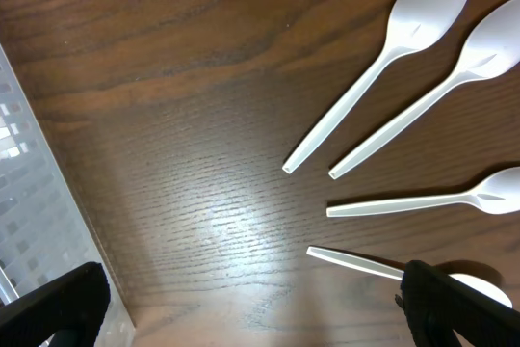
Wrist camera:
[request] Would a gripper starting at the left edge of the image have more or less risk of hitting the pale utensil at (517,187) than one at the right edge?
[reply] Less.
[request] Counting everything to the gripper's left as seen by the camera, is the white spoon at (508,32) one of the things counted?
[reply] No.
[request] If the gripper swept sideways toward the white spoon at (508,32), which of its sides, right or left, would the gripper reach last, as seen from the camera?
[reply] Right.
